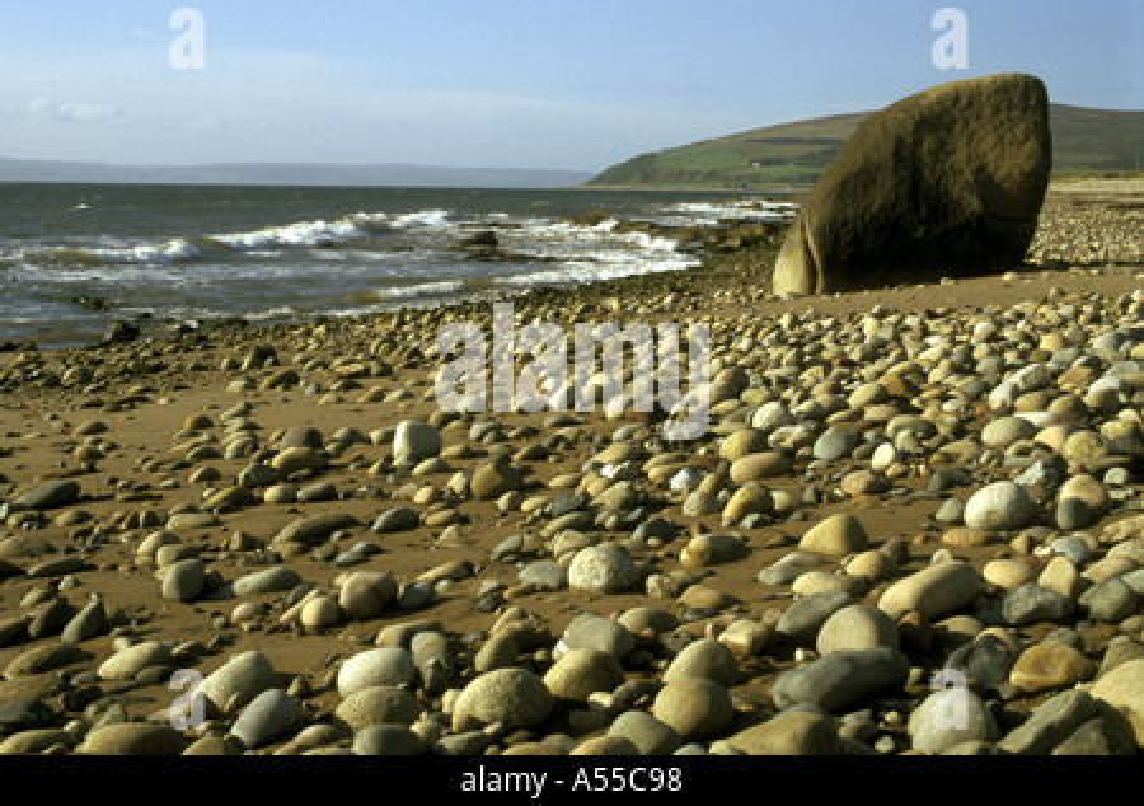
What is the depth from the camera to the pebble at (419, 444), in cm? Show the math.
Edge pixels: (392, 442), (442, 442)
Real span across the line of sight ≈ 25.3 cm
Span in the image = 442 − 392 = 50 px
Focal length ≈ 1040 px
Depth = focal length × real span ÷ span in the image = 1040 × 25.3 ÷ 50 = 526.2 cm
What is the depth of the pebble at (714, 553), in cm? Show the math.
Edge pixels: (678, 557), (747, 544)
Real span across the line of sight ≈ 23.0 cm
Span in the image = √((747 − 678)² + (557 − 544)²) = 70 px
Depth = focal length × real span ÷ span in the image = 1040 × 23.0 ÷ 70 = 341.7 cm
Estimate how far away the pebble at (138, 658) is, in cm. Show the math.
Edge pixels: (98, 678), (167, 644)
Real span across the line of sight ≈ 21.7 cm
Span in the image = √((167 − 98)² + (678 − 644)²) = 77 px
Depth = focal length × real span ÷ span in the image = 1040 × 21.7 ÷ 77 = 293.1 cm
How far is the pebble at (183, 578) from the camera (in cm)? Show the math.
Edge pixels: (160, 580), (206, 580)
Real span across the line of sight ≈ 15.7 cm
Span in the image = 206 − 160 = 46 px
Depth = focal length × real span ÷ span in the image = 1040 × 15.7 ÷ 46 = 355.0 cm
